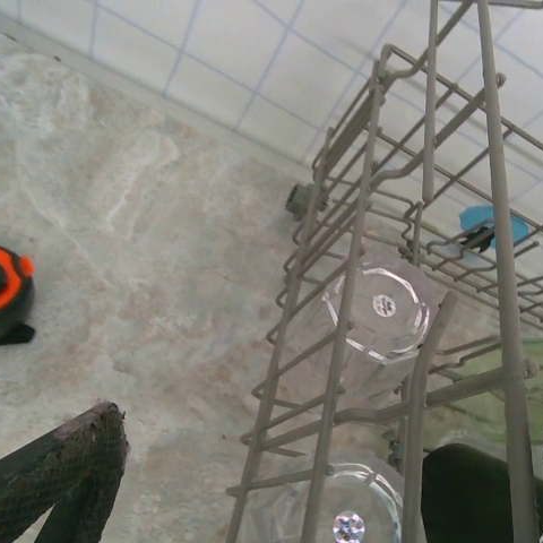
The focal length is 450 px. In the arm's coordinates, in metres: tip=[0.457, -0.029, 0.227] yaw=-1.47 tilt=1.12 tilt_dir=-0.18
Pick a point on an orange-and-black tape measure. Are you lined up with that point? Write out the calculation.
Orange-and-black tape measure: at (1, 274)
Going straight down, the gripper lands at: (157, 507)
Gap right in the image ≈ -0.113 m
Gap up in the image ≈ 0.110 m
Image right, in the arm's axes = (cos(yaw), sin(yaw)) = (cos(-1.47), sin(-1.47)) = (0.101, -0.995)
Image up, in the arm's axes = (-sin(yaw), cos(yaw)) = (0.995, 0.101)
Move = gap right × image right + gap up × image up = -0.113 × (0.101, -0.995) + 0.110 × (0.995, 0.101) = (0.098, 0.124) m
Goal = tip + move = (0.457, -0.029) + (0.098, 0.124) = (0.555, 0.095) m
Length of the move = √(0.098² + 0.124²) = 0.158 m
Lined up (within 0.02 m)? 0.158 ≥ 0.02, so no
